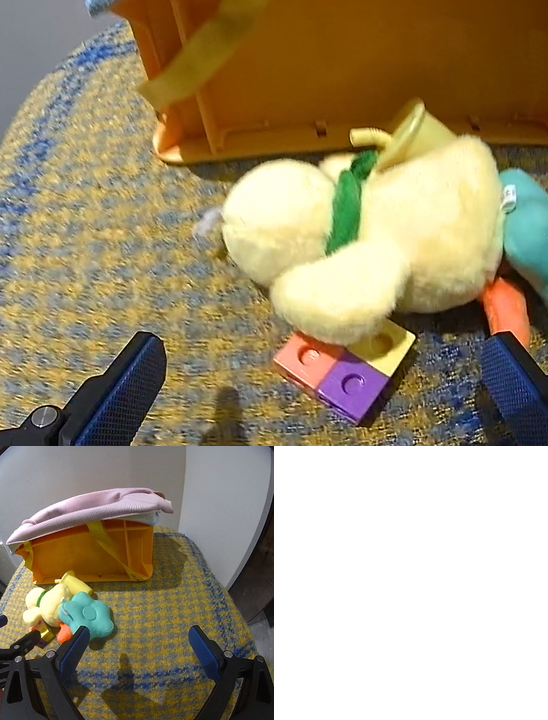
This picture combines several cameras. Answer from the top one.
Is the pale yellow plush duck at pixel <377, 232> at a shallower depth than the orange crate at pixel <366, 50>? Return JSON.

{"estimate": true}

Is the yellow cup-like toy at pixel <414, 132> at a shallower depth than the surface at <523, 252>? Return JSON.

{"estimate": false}

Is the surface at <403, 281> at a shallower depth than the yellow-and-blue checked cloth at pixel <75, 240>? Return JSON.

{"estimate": true}

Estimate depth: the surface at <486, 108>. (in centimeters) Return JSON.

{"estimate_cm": 19.9}

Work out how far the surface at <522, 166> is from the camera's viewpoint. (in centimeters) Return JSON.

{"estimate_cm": 19.9}

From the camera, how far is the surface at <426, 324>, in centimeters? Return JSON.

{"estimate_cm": 15.8}

